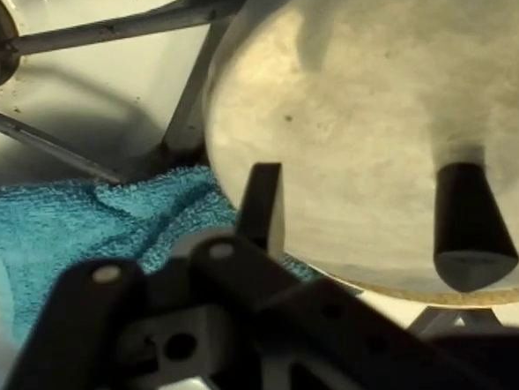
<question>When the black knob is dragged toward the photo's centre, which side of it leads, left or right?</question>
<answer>Left</answer>
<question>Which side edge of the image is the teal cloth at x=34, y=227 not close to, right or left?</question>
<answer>Right</answer>
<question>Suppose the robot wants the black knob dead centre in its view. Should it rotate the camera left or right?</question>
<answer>Right</answer>
